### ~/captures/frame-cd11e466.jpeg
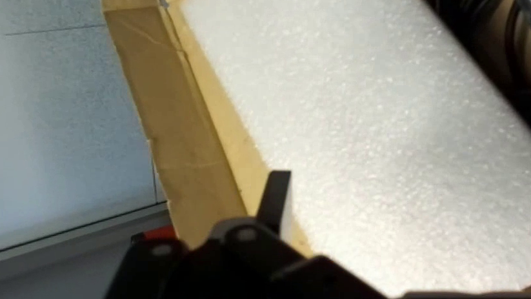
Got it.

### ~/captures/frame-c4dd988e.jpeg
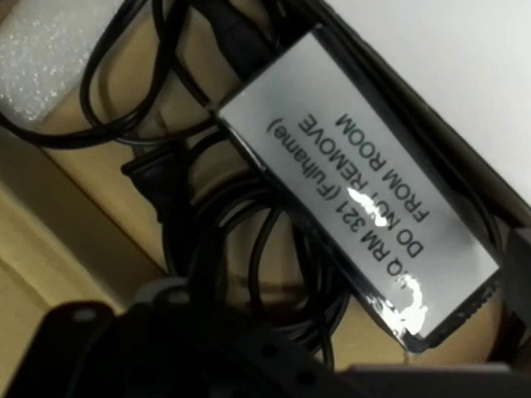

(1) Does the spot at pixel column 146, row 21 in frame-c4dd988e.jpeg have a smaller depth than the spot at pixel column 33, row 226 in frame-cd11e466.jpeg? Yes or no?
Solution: Yes
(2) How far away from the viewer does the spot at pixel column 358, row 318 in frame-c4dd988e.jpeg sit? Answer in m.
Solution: 0.22 m
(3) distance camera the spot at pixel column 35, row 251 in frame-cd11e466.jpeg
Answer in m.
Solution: 2.49 m
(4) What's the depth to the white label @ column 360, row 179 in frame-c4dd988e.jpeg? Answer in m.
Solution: 0.18 m
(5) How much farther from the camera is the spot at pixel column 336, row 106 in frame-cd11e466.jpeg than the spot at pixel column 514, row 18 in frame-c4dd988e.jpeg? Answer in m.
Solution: 0.04 m
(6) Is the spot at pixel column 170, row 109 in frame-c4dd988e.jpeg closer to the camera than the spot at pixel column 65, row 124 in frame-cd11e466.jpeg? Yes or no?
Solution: Yes
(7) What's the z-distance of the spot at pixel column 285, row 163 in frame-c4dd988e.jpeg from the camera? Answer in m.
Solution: 0.18 m
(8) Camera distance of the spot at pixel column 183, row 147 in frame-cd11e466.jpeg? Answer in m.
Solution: 0.29 m
